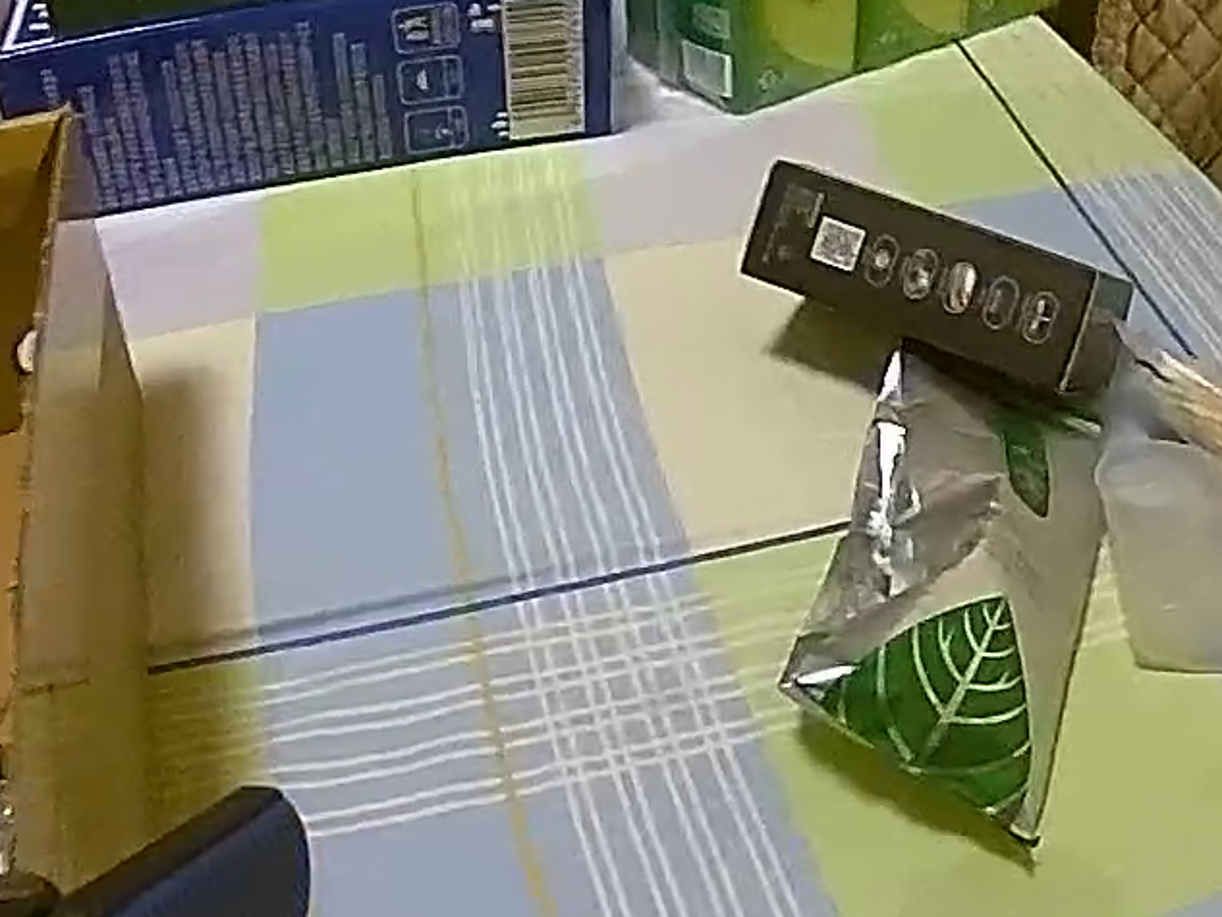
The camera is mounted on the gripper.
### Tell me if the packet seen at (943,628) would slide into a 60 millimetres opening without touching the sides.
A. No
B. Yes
A. No

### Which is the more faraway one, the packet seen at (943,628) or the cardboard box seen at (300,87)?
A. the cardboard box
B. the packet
A. the cardboard box

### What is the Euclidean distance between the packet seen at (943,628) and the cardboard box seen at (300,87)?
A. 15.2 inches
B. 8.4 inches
A. 15.2 inches

